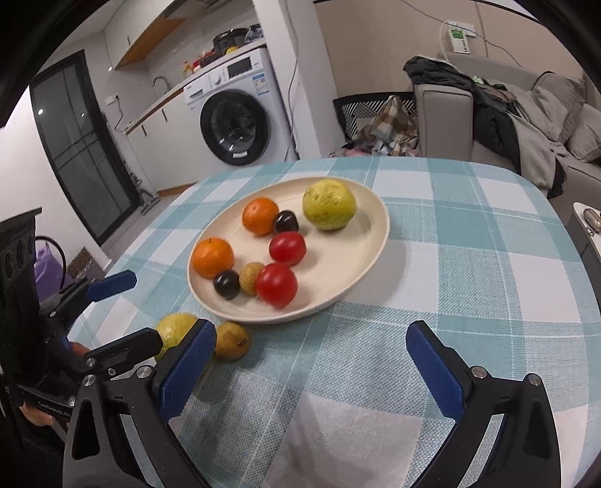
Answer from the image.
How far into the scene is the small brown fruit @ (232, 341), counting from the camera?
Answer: approx. 0.147 metres
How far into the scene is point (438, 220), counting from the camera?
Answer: approx. 0.220 metres
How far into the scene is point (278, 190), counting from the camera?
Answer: approx. 0.302 metres
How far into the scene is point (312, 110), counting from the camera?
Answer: approx. 1.066 metres
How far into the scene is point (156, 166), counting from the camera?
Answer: approx. 1.767 metres
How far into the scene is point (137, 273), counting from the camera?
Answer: approx. 0.296 metres
